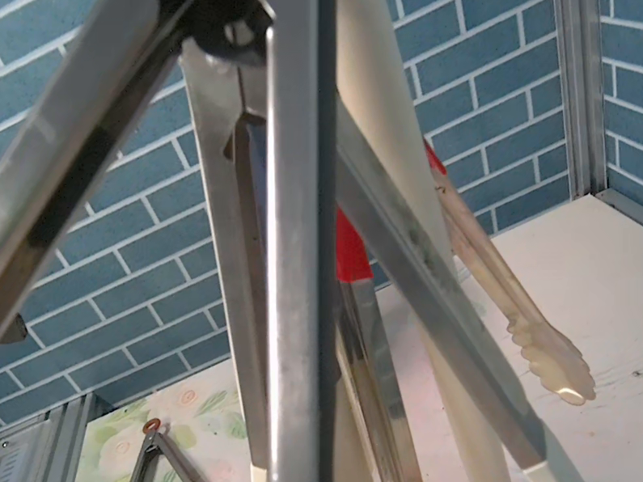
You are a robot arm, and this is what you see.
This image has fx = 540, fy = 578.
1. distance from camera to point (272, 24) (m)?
About 0.09 meters
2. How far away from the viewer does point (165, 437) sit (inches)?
About 24 inches
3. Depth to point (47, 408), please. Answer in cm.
About 74 centimeters
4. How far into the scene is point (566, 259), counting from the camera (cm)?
About 64 centimeters
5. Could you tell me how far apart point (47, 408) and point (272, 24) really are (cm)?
About 80 centimeters
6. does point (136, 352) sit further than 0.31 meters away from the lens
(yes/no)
Yes
